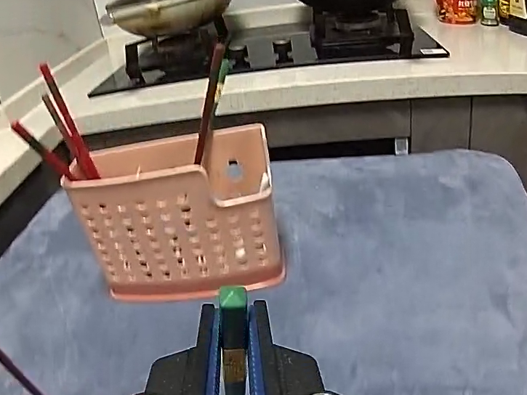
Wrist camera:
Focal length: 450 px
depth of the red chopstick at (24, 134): 33.5 cm
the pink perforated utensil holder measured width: 17.8 cm
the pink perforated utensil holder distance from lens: 40.1 cm
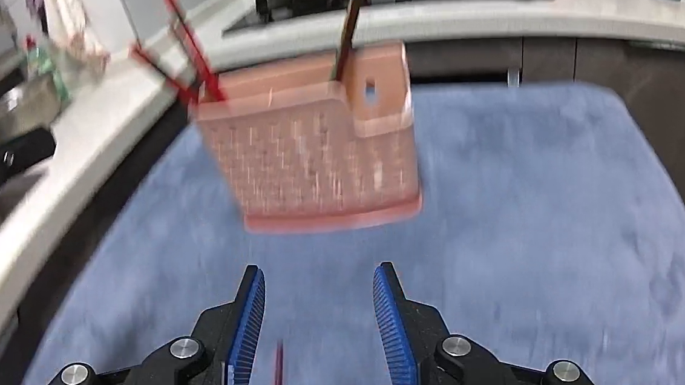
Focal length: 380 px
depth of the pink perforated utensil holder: 31.2 cm
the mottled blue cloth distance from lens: 28.4 cm
